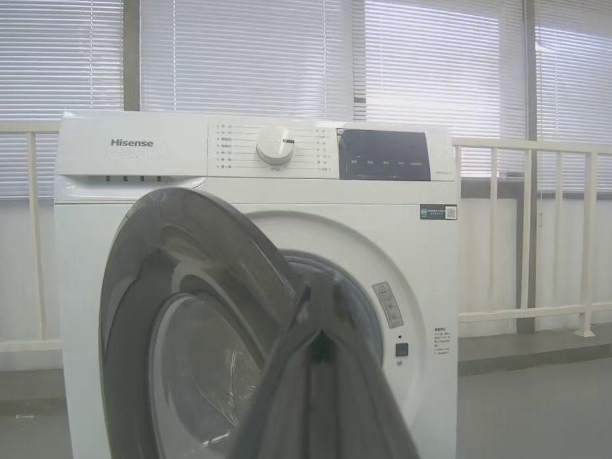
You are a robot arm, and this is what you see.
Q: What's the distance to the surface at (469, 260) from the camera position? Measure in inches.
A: 57.2 inches
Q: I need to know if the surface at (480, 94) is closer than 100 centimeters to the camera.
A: no
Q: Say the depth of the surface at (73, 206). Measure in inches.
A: 17.6 inches
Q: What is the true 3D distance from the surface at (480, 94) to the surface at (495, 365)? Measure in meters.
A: 1.198 meters
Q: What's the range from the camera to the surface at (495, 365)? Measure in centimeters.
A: 136.0 centimeters
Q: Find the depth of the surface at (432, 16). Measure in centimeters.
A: 133.4 centimeters
